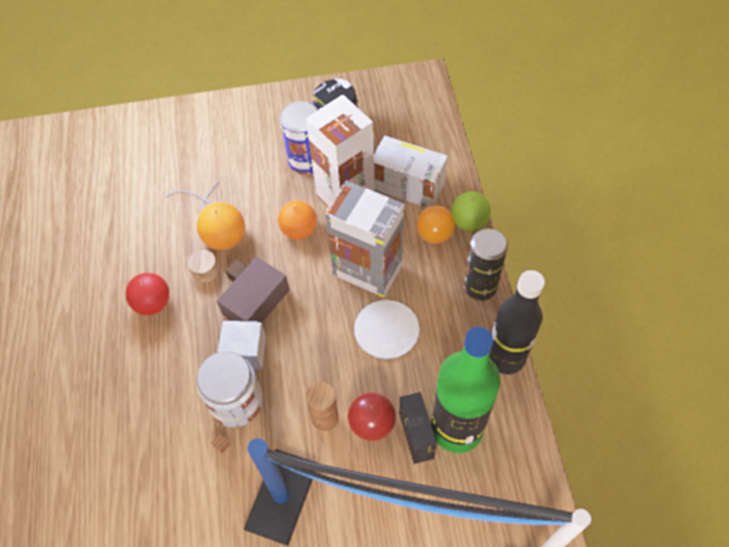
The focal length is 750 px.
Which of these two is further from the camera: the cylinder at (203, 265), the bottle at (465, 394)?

The cylinder

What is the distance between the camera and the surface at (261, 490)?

1028 mm

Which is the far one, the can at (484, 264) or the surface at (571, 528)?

The can at (484, 264)

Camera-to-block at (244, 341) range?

1103 mm

